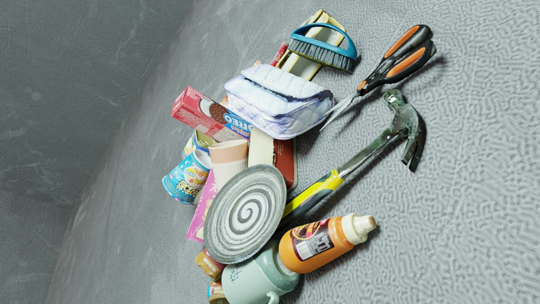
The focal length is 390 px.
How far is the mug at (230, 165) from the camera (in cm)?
82.5
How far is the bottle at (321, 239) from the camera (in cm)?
54.4
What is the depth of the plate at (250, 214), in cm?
63.9
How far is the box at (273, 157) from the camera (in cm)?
75.9
